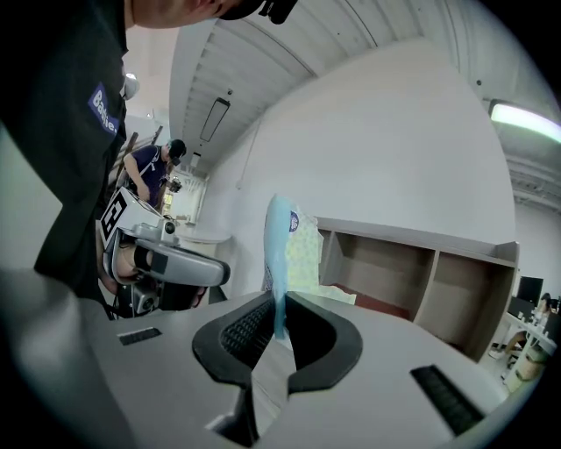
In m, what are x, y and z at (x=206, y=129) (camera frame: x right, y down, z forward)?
(-1.174, -1.486, 1.665)

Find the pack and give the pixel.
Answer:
(282, 239)

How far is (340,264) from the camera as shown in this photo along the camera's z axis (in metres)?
0.495

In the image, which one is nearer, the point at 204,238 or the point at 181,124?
the point at 204,238

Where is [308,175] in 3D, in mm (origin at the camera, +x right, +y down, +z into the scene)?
(159, -281, 745)

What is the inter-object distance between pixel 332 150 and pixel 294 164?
287mm

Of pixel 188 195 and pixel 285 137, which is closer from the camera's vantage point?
pixel 285 137

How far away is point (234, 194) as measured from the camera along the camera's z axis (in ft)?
5.180

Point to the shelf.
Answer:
(421, 264)

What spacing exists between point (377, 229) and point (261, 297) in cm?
48.9

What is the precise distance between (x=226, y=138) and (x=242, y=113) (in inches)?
32.41

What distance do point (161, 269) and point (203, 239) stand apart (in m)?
0.855

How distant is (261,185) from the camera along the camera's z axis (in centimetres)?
112.0

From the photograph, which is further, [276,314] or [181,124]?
[181,124]

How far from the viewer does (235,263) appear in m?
1.186

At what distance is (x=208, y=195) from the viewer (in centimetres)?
294.4

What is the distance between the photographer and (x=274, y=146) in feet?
3.658

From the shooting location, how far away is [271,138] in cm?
120.5

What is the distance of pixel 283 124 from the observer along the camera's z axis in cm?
109.7
